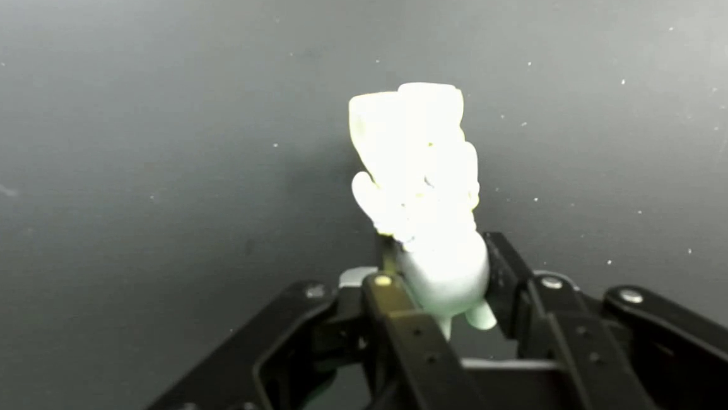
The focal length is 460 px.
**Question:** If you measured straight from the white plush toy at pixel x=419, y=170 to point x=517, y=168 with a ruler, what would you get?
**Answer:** roughly 10.7 centimeters

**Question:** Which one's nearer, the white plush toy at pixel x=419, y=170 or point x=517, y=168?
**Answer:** the white plush toy at pixel x=419, y=170

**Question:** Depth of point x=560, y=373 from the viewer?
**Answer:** roughly 9.2 centimeters

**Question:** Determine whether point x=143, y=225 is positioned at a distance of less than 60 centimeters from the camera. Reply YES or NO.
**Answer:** YES

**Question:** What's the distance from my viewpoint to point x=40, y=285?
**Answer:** roughly 22.6 centimeters

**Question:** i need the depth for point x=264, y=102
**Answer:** roughly 22.1 centimeters

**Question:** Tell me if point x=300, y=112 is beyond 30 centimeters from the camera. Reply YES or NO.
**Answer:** NO

